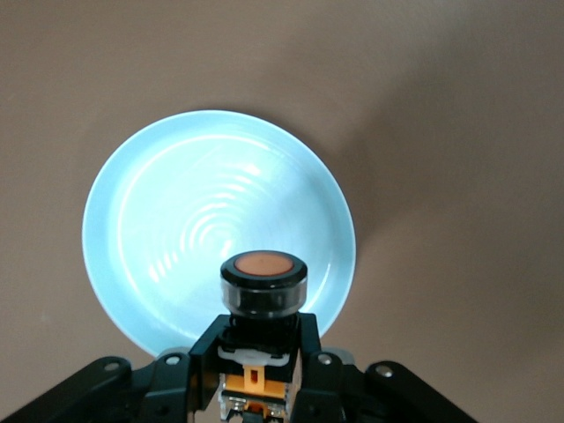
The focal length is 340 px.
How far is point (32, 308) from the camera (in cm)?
26.7
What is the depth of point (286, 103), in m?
0.226
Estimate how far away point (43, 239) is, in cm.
25.4
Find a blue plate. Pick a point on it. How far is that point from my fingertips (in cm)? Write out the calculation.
Where the fingertips would meet: at (263, 344), depth ≈ 16.4 cm
Blue plate: at (206, 187), depth ≈ 23.4 cm
Forward = object depth − fingertip depth = 23.4 − 16.4 = 7.0 cm
Right of the fingertips ≈ -4.3 cm
Down from the fingertips ≈ -8.1 cm
Total distance = √(forward² + right² + down²) = √(7.0² + (-4.3)² + (-8.1)²) = 11.5 cm
